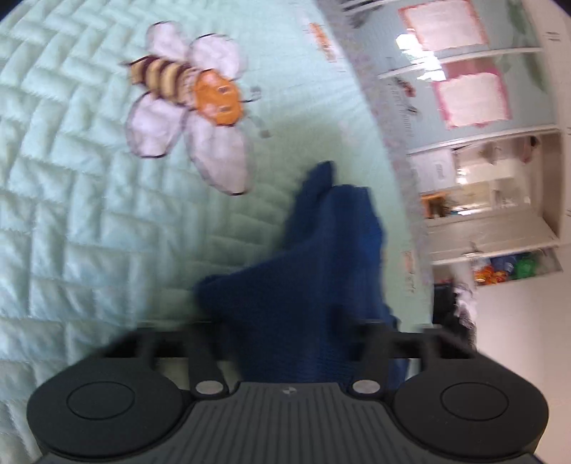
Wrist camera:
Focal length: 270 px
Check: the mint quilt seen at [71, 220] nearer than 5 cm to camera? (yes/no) no
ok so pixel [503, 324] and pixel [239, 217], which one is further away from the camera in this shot pixel [503, 324]
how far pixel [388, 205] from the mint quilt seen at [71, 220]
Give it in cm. 48.8
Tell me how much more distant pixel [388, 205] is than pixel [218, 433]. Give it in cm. 42.7
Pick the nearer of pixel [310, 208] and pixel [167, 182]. pixel [167, 182]
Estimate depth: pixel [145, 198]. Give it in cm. 9.4
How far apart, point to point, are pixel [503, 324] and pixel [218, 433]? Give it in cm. 261.3
